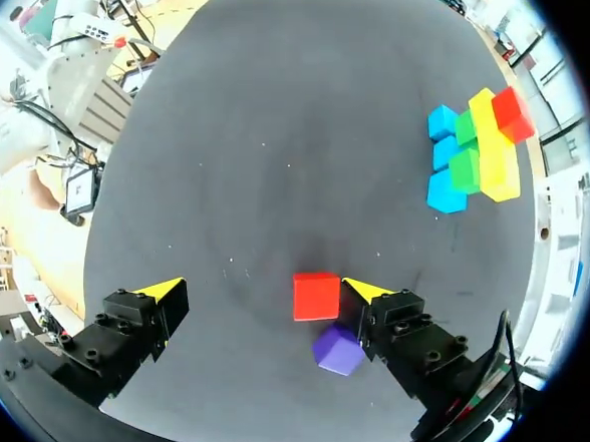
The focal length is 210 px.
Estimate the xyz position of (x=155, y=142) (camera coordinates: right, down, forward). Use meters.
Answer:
(-0.137, -0.077, 0.166)

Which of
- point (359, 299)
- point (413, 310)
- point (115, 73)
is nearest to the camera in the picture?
point (413, 310)

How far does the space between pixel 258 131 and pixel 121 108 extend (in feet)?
1.721

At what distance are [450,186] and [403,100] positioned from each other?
0.106m

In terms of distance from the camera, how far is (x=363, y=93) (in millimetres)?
177

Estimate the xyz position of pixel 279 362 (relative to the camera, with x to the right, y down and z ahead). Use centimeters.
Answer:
(-1.0, 12.5, 15.7)

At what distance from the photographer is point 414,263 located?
16.8cm

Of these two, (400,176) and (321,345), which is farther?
(400,176)

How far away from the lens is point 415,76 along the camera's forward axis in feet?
0.604

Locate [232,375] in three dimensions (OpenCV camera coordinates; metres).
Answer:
(-0.053, 0.147, 0.154)

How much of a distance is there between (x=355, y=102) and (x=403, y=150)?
0.065 m

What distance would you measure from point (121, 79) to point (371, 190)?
124.1cm

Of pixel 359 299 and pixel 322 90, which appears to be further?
pixel 322 90

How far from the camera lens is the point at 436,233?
0.171m

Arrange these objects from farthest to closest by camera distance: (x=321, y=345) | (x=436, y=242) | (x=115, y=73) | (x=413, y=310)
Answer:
(x=115, y=73) → (x=436, y=242) → (x=321, y=345) → (x=413, y=310)

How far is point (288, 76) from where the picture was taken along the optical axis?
0.175m

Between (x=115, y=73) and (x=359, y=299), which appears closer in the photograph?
(x=359, y=299)

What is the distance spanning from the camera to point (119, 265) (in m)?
0.156

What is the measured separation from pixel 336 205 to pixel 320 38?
0.669ft

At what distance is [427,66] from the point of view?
0.188 meters

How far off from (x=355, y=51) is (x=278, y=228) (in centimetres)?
22.1

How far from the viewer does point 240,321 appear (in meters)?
0.159

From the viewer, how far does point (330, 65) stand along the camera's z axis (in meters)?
0.179
